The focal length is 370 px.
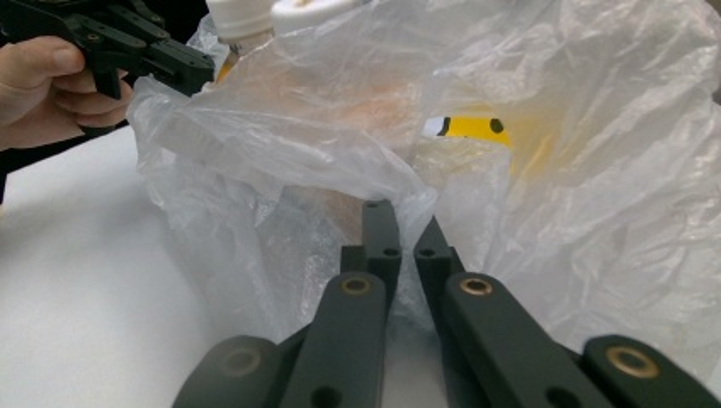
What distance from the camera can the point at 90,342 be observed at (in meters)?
0.244

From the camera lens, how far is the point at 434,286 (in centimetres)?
8.2

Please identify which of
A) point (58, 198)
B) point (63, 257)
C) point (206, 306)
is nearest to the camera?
point (206, 306)

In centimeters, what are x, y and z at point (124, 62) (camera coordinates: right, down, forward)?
(-14.0, -8.6, 21.9)

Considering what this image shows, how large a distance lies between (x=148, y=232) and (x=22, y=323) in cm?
10.3

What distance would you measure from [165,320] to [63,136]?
171mm

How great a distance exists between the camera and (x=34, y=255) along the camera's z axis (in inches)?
12.73

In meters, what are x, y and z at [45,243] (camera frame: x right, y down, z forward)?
(-0.286, 0.036, 0.333)

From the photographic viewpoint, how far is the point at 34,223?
0.360 m

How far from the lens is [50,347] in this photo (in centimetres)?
24.8

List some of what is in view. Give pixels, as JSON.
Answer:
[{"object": "film", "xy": [596, 213]}]

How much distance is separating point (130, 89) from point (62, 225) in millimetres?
168

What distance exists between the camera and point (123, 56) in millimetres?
217

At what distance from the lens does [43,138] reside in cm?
27.8

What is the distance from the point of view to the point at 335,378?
49mm

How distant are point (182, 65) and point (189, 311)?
15.9 centimetres

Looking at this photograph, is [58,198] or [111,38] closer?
[111,38]

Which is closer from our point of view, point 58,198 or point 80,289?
point 80,289
